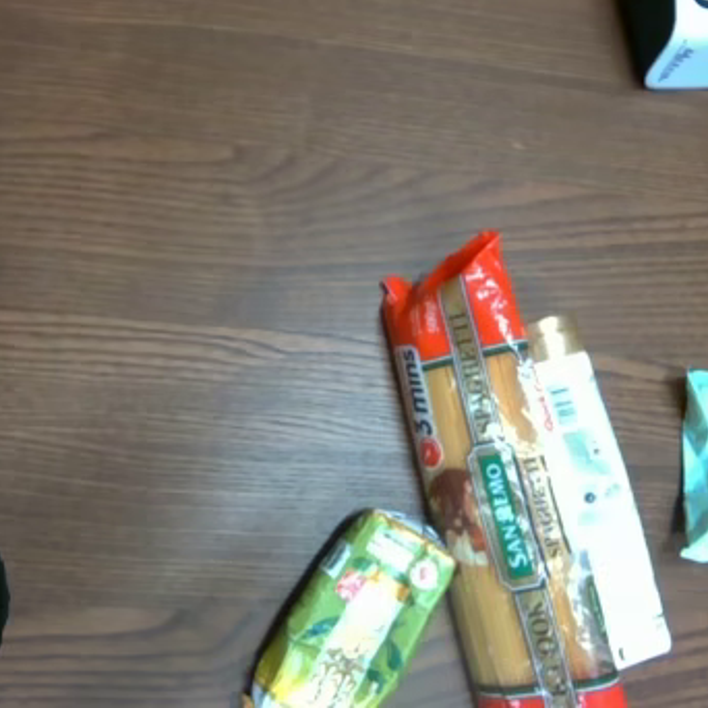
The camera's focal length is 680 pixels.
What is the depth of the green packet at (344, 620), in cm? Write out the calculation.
True size ≈ 6.5 cm
Edges: (301, 598), (411, 655)
Apparent size = sqrt((411 - 301)^2 + (655 - 598)^2) = 124 px
Distance = focal length * true size / apparent size = 680 * 6.5 / 124 = 35.6 cm
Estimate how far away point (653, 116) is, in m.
0.508
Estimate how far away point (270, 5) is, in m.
0.473
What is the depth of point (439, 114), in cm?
47.6
